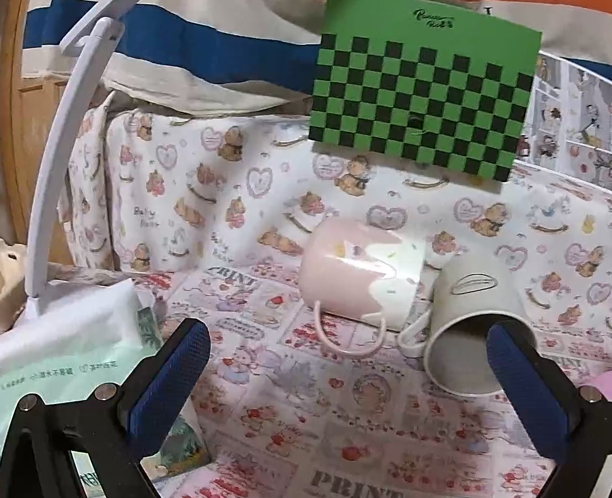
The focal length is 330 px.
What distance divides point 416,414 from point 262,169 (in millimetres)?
254

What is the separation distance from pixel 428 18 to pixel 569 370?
0.336 meters

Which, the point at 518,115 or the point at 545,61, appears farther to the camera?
the point at 545,61

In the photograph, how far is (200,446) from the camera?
150mm

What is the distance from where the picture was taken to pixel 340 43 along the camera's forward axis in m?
0.217

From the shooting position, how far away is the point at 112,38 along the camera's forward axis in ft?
0.468

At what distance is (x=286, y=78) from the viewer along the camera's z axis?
1.048ft

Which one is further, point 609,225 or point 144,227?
point 144,227

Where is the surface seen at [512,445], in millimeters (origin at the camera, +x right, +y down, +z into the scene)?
(138, 143, 167)

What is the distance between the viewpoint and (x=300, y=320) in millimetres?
281

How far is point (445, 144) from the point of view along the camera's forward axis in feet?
0.758

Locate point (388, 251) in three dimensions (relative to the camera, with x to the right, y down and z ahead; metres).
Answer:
(0.062, 0.002, 0.244)

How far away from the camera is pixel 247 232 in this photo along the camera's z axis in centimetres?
33.5

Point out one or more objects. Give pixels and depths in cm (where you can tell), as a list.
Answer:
- green checkered board [422, 88]: 21.5 cm
- tissue pack [65, 350]
- plain white cup [470, 329]: 26.0 cm

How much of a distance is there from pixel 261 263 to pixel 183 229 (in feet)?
0.385

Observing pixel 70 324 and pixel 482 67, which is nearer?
pixel 70 324

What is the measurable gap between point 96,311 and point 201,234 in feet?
0.780

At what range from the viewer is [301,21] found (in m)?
0.285
